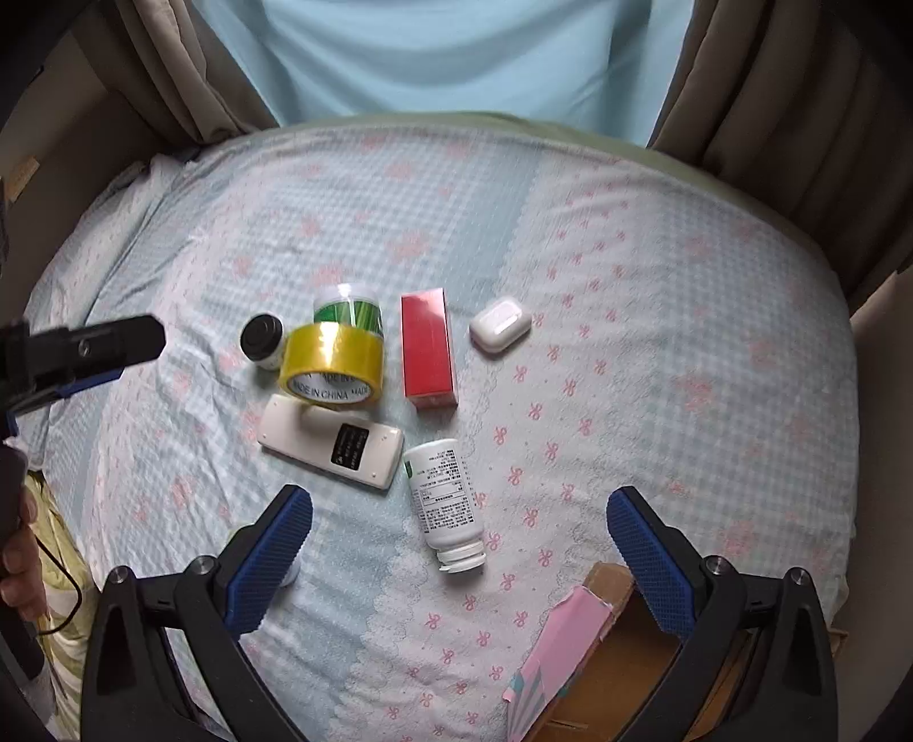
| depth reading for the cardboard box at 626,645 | 23 centimeters |
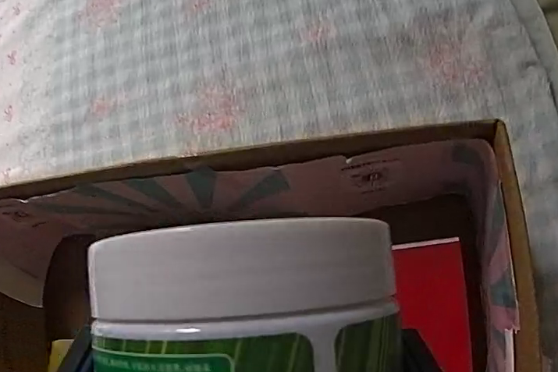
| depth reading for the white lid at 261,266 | 8 centimeters |
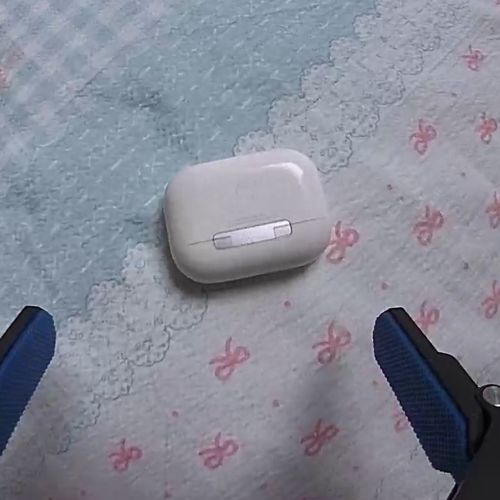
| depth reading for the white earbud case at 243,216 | 13 centimeters |
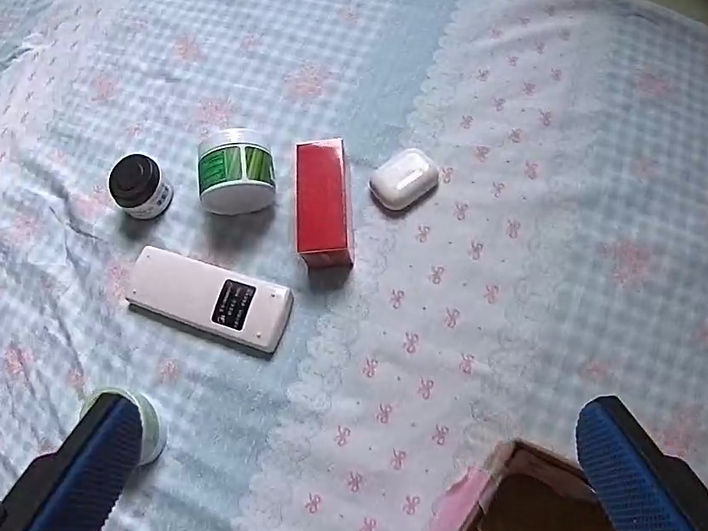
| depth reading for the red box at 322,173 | 44 centimeters |
